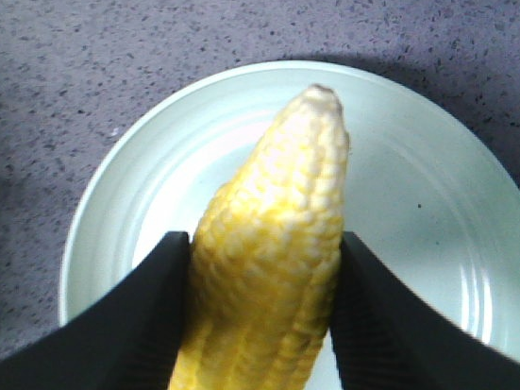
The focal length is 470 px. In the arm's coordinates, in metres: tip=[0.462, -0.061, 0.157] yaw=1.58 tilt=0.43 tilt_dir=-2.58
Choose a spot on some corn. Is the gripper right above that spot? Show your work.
Corn: at (265, 248)
Going straight down, the gripper lands at: (267, 265)
Offset right in the image ~ 0.004 m
Offset up in the image ~ 0.009 m
Image right, in the arm's axes = (cos(yaw), sin(yaw)) = (cos(1.58), sin(1.58)) = (-0.009, 1.000)
Image up, in the arm's axes = (-sin(yaw), cos(yaw)) = (-1.000, -0.009)
Move = offset right * image right + offset up * image up = 0.004 * (-0.009, 1.000) + 0.009 * (-1.000, -0.009) = (-0.009, 0.004) m
New position = tip + move = (0.462, -0.061) + (-0.009, 0.004) = (0.453, -0.057) m
Distance to move = sqrt((-0.009)**2 + 0.004**2) = 0.010 m
Lined up (within 0.02 m)? 0.010 < 0.02, so yes
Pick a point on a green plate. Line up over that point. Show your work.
Green plate: at (437, 207)
Going straight down, the gripper lands at: (267, 265)
Offset right in the image ~ 0.050 m
Offset up in the image ~ 0.008 m
Image right, in the arm's axes = (cos(yaw), sin(yaw)) = (cos(1.58), sin(1.58)) = (-0.009, 1.000)
Image up, in the arm's axes = (-sin(yaw), cos(yaw)) = (-1.000, -0.009)
Move = offset right * image right + offset up * image up = 0.050 * (-0.009, 1.000) + 0.008 * (-1.000, -0.009) = (-0.008, 0.050) m
New position = tip + move = (0.462, -0.061) + (-0.008, 0.050) = (0.454, -0.011) m
Distance to move = sqrt((-0.008)**2 + 0.050**2) = 0.051 m
Already lined up (within 0.02 m)? 0.051 >= 0.02, so no
